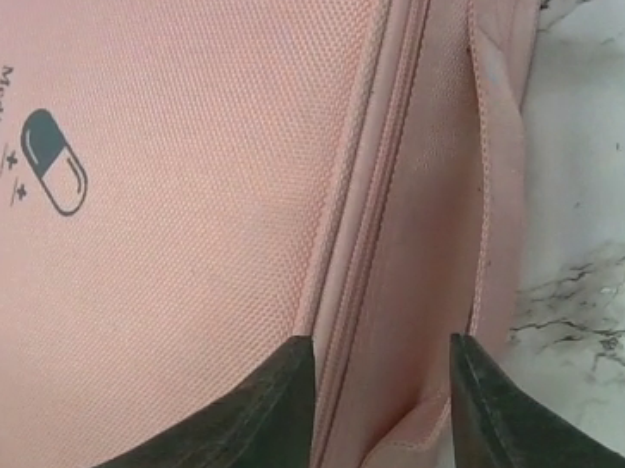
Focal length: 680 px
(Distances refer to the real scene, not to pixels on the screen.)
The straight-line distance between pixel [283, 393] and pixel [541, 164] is 0.162 m.
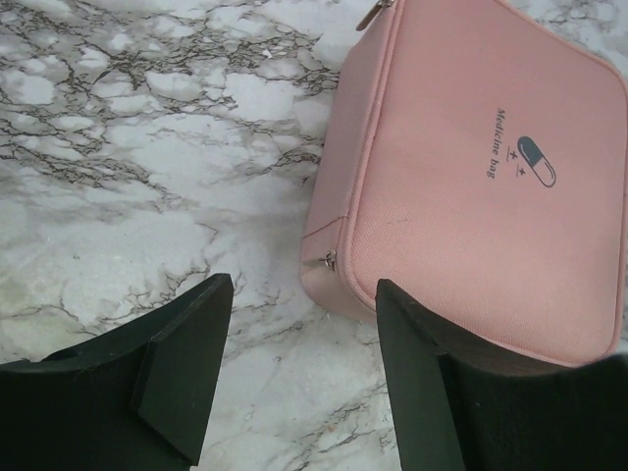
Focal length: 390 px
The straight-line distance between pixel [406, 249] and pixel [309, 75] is 0.197 m.
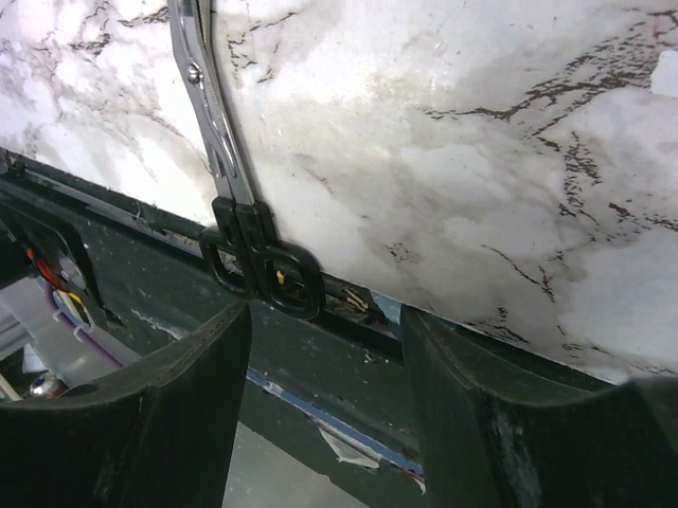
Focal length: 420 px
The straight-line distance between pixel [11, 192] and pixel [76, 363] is 0.278 m.
